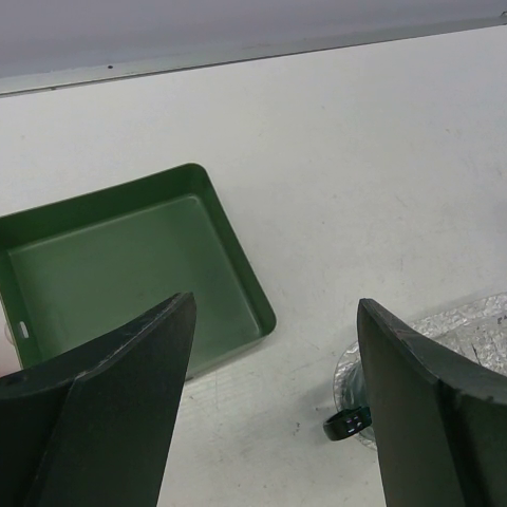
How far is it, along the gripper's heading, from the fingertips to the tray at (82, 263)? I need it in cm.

Roughly 16.5 cm

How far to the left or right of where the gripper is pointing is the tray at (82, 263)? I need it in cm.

19.6 cm to the left

